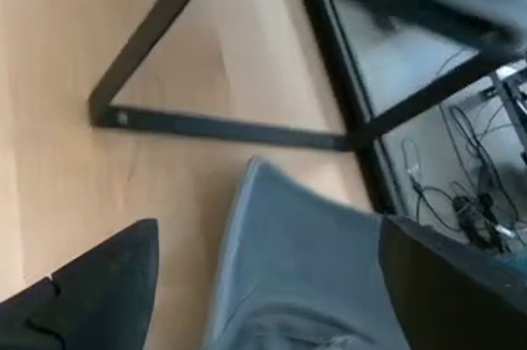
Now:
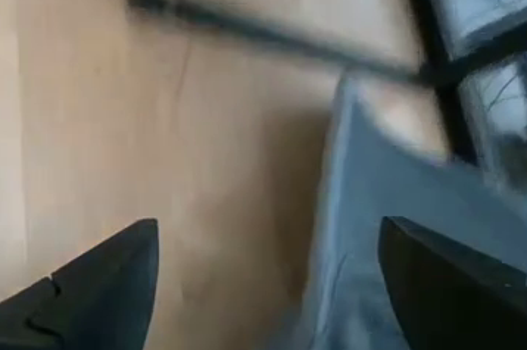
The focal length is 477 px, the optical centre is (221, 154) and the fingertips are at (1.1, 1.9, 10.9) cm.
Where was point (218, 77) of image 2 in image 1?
[162, 163]
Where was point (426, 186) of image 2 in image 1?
[337, 233]
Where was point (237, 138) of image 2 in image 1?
[177, 208]
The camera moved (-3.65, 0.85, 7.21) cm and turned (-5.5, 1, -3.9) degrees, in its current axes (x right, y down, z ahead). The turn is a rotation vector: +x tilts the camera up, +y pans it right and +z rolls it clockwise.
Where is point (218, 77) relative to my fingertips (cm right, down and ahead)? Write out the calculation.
Same point in image 1: (162, 163)
Lens distortion: small
With the camera's turn undone = (162, 163) rotated by (5.5, -1, 3.9) degrees = (154, 113)
Parallax in x = 154 − 218 = -64 px
Pixels from centre = 154 − 221 = -67 px
Depth = (focal length × move right − pixels from centre × move ahead) / parallax = (477 × (-3.65) − (-67) × 7.21) / (-64) = (-1741.05 − (-483.07)) / (-64) = -1257.98 / (-64) = 19.7 cm
Right of the camera = (x − centre x) × depth / focal length = (218 − 221) × 19.7 / 477 = -0.1 cm
Down from the camera = (y − centre y) × depth / focal length = (77 − 154) × 19.7 / 477 = -3.2 cm
From the fingertips = (right, down, depth) − fingertips = (-0.1, -3.2, 19.7) − (1.1, 1.9, 10.9) = (-1.2, -5.1, 8.8) cm
Is that point where the fingertips would close? no
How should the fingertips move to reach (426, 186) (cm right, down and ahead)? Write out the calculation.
Same point in image 1: (337, 233)
Lens distortion: small
With the camera's turn undone = (337, 233) rotated by (5.5, -1, 3.9) degrees = (323, 194)
Parallax in x = 323 − 426 = -103 px
Pixels from centre = 323 − 221 = 102 px
Depth = (focal length × move right − pixels from centre × move ahead) / parallax = (477 × (-3.65) − 102 × 7.21) / (-103) = (-1741.05 − 735.42) / (-103) = -2476.47 / (-103) = 24.0 cm
Right of the camera = (x − centre x) × depth / focal length = (426 − 221) × 24.0 / 477 = 10.3 cm
Down from the camera = (y − centre y) × depth / focal length = (186 − 154) × 24.0 / 477 = 1.6 cm
From the fingertips = (right, down, depth) − fingertips = (10.3, 1.6, 24.0) − (1.1, 1.9, 10.9) = (9.2, -0.3, 13.1) cm
Is that point where the fingertips would close? no
